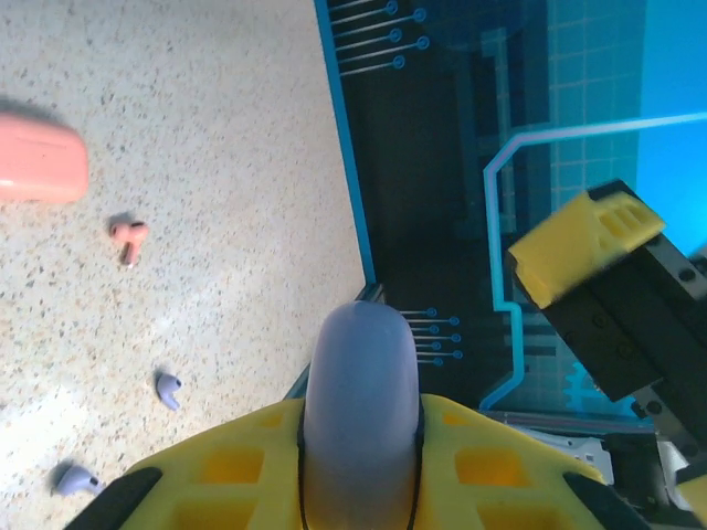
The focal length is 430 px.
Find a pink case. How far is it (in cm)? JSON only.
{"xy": [42, 155], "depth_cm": 22.6}
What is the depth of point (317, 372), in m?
0.075
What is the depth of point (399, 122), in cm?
67.6
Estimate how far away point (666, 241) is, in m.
0.189
